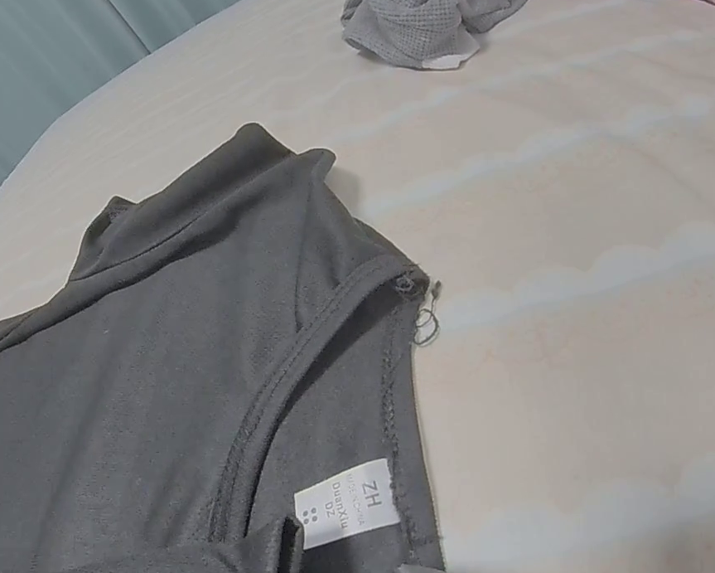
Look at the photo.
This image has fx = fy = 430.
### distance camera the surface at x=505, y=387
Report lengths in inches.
5 in

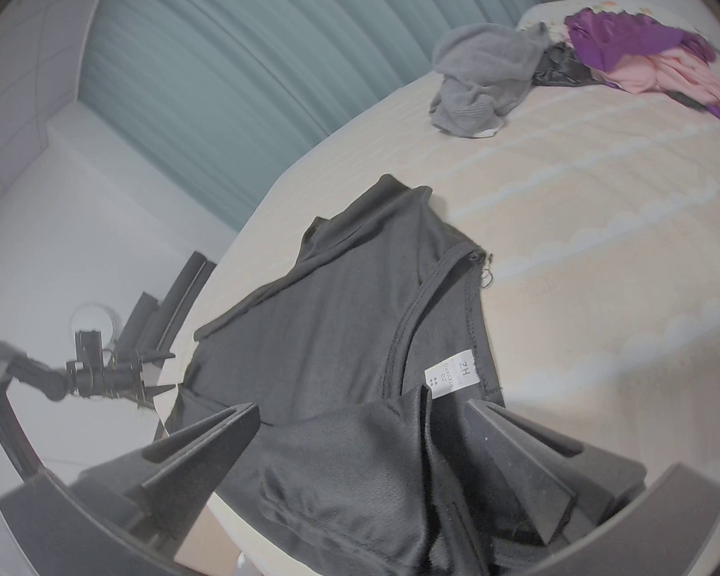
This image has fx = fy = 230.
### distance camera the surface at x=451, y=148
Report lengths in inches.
10 in

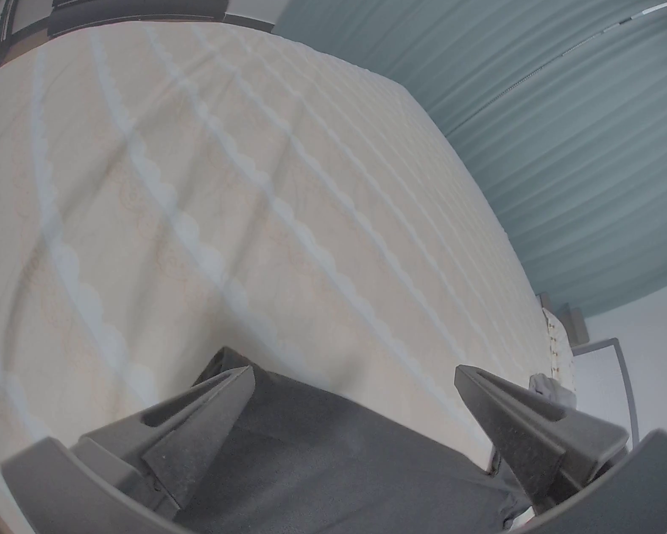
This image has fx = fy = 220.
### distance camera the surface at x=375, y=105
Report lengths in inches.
18 in

